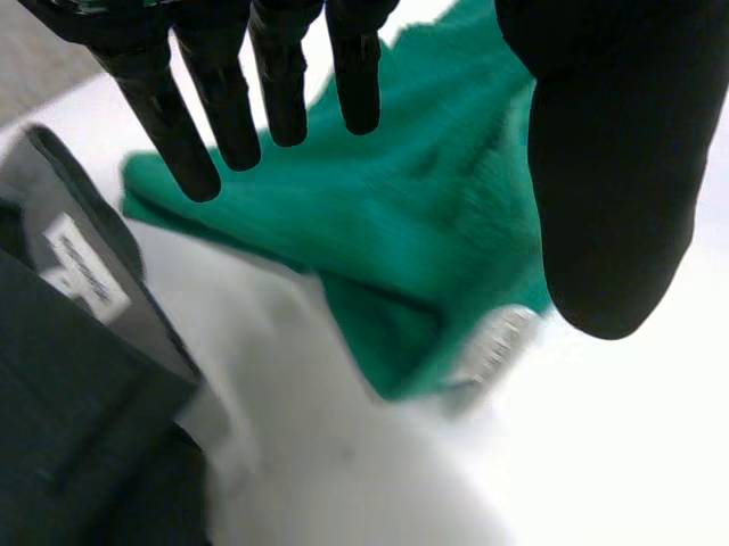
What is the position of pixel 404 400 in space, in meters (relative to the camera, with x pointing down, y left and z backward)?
(0.056, -0.018, -0.202)

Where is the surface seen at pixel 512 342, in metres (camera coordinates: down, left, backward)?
(0.030, -0.067, -0.203)

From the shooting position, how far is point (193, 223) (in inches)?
12.21

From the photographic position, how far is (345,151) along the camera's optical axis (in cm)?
31.2

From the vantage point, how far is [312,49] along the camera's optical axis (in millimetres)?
442

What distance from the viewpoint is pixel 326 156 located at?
1.026 feet

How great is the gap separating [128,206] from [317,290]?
18.2cm

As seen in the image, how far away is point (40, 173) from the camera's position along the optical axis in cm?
26.1

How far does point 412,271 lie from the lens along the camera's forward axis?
9.22 inches

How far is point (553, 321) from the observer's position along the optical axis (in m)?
0.213

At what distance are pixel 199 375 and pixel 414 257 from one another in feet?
0.396

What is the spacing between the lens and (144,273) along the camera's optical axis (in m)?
0.304

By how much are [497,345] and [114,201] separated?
1.078 ft

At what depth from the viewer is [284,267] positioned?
27.1 cm

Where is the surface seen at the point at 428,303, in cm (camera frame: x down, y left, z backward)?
(1.3, -3.2, -22.5)
